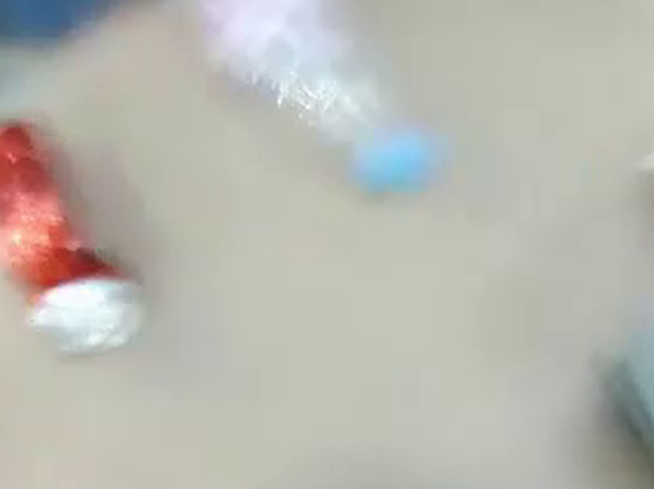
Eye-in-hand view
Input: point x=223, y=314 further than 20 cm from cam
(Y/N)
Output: Y
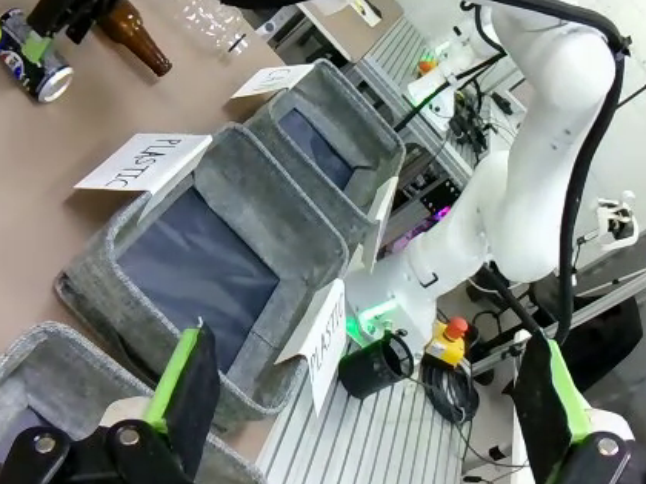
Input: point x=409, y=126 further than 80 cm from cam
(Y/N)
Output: Y
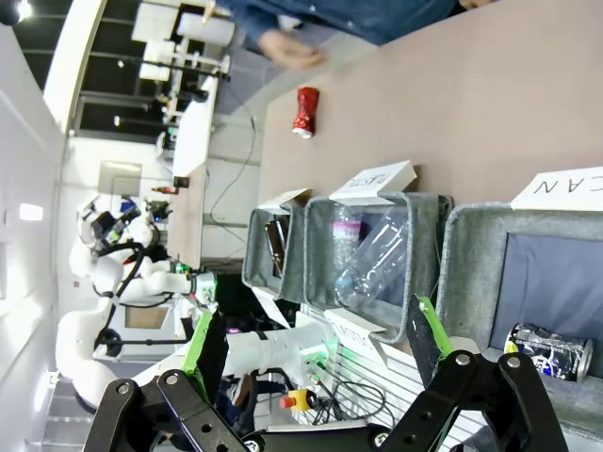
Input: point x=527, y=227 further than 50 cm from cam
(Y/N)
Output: N
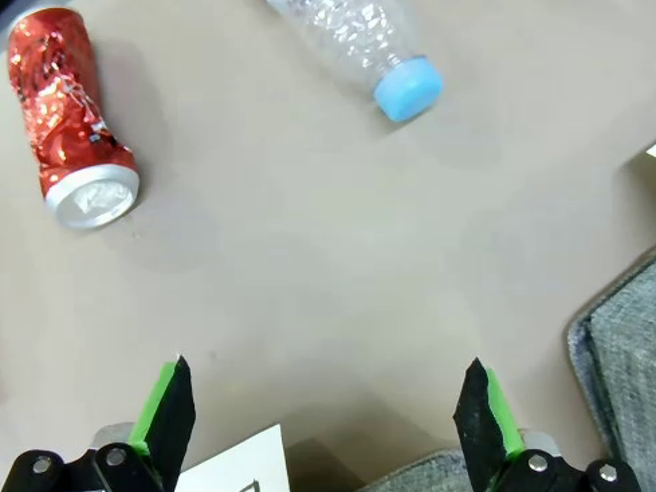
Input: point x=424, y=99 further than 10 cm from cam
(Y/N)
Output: Y
